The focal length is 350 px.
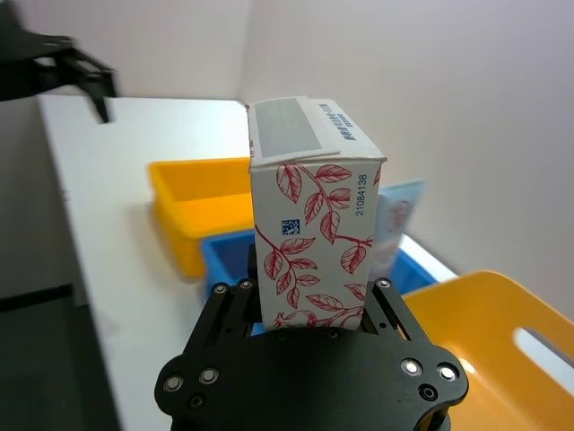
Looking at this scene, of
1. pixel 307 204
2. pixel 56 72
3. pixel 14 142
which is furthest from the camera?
pixel 14 142

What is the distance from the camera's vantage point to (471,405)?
0.339 meters

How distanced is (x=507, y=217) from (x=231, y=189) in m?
0.404

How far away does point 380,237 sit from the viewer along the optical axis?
357mm

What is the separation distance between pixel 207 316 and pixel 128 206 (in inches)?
17.43

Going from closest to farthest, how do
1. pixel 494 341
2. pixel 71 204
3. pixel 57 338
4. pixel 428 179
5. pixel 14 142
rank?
pixel 494 341, pixel 71 204, pixel 428 179, pixel 14 142, pixel 57 338

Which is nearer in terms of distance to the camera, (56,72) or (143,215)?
(56,72)

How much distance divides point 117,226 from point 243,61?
2.120 ft

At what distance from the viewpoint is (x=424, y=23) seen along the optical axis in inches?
20.53

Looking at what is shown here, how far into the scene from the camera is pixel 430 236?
58.9 centimetres

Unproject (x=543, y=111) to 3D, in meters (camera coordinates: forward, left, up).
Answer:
(0.419, -0.307, 0.123)

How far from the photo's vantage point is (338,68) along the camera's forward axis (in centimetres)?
67.7

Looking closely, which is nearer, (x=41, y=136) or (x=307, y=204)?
(x=307, y=204)

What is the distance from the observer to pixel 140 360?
33.3cm

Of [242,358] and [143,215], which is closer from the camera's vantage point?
[242,358]

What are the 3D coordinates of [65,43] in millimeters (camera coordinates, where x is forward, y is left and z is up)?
(246, 158, 120)

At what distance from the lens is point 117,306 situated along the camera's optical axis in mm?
379

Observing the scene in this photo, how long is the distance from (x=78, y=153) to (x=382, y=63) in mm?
551

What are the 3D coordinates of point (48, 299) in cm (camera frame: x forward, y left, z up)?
(109.9, 75.5, -27.0)

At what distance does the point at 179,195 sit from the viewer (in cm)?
52.7

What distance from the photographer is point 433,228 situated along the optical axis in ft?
1.906

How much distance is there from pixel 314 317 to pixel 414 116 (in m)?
0.518

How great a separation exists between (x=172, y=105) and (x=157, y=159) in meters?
0.288
